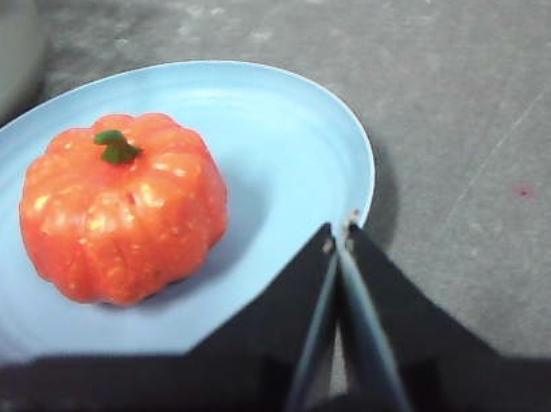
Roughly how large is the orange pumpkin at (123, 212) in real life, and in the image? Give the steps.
Real size ≈ 7.4 cm
Endpoints: (81, 128), (161, 288)
Size in pixels = √((161 − 81)² + (288 − 128)²) = 179 px
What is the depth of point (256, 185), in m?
0.297
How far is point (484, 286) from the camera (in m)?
0.247
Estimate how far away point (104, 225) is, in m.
0.216
